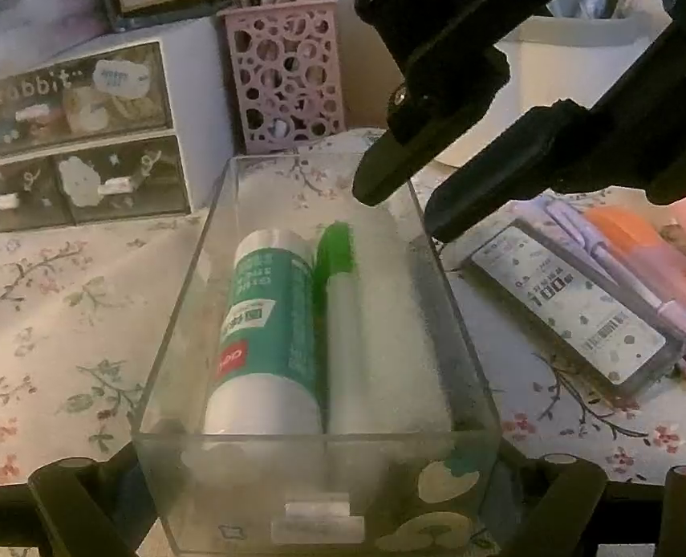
Question: Which has more distance from the camera: the lilac pen at (x=675, y=319) or the orange highlighter at (x=633, y=236)?
(A) the lilac pen
(B) the orange highlighter
Answer: B

Question: Let me know the depth of the floral desk at (x=2, y=331).
(A) 0.109 metres
(B) 0.897 metres
(C) 0.220 metres
(D) 0.444 metres
Answer: C

Question: Depth of the pink perforated pen cup at (x=287, y=75) from the viewer?
(A) 0.237 metres
(B) 0.356 metres
Answer: B

